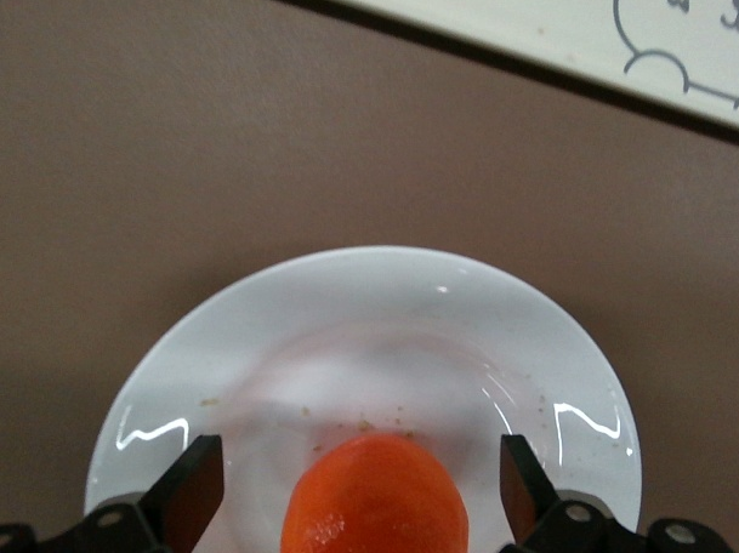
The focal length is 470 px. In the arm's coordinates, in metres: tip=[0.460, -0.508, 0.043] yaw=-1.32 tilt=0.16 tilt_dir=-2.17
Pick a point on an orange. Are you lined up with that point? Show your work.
Orange: pixel (379, 495)
Going straight down, the gripper lands at: (358, 382)
Gap right in the image ≈ 0.005 m
Gap up in the image ≈ -0.014 m
Image right, in the arm's axes = (cos(yaw), sin(yaw)) = (cos(-1.32), sin(-1.32)) = (0.248, -0.969)
Image up, in the arm's axes = (-sin(yaw), cos(yaw)) = (0.969, 0.248)
Move = gap right × image right + gap up × image up = 0.005 × (0.248, -0.969) + (-0.014) × (0.969, 0.248) = (-0.012, -0.008) m
Goal = tip + move = (0.460, -0.508) + (-0.012, -0.008) = (0.448, -0.516) m
Length of the move = √((-0.012)² + (-0.008)²) = 0.014 m
Lined up (within 0.02 m)? 0.014 < 0.02, so yes
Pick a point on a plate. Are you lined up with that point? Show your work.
Plate: pixel (427, 346)
Going straight down, the gripper lands at: (358, 382)
Gap right in the image ≈ 0.031 m
Gap up in the image ≈ 0.017 m
Image right, in the arm's axes = (cos(yaw), sin(yaw)) = (cos(-1.32), sin(-1.32)) = (0.248, -0.969)
Image up, in the arm's axes = (-sin(yaw), cos(yaw)) = (0.969, 0.248)
Move = gap right × image right + gap up × image up = 0.031 × (0.248, -0.969) + 0.017 × (0.969, 0.248) = (0.024, -0.026) m
Goal = tip + move = (0.460, -0.508) + (0.024, -0.026) = (0.484, -0.534) m
Length of the move = √(0.024² + (-0.026)²) = 0.035 m
Lined up (within 0.02 m)? 0.035 ≥ 0.02, so no
